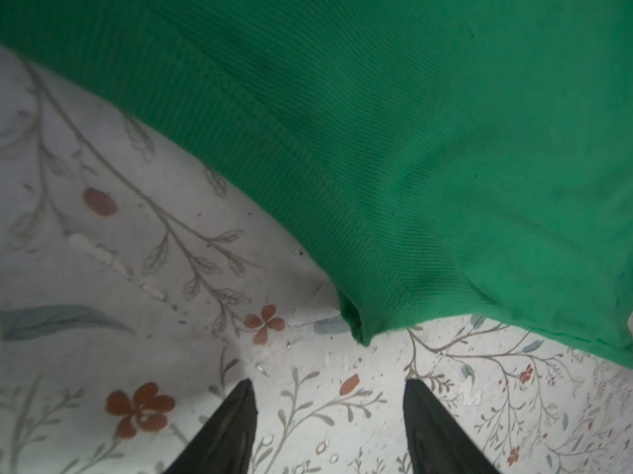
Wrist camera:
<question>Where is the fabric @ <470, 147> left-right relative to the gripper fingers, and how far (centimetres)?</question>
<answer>6.5 right</answer>
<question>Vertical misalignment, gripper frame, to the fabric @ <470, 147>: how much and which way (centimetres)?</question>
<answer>6.8 up</answer>
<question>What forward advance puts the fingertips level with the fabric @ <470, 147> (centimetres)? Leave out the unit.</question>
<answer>6.8</answer>
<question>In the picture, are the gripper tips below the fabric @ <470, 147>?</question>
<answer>yes</answer>
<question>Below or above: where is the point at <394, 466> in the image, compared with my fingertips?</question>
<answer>below</answer>
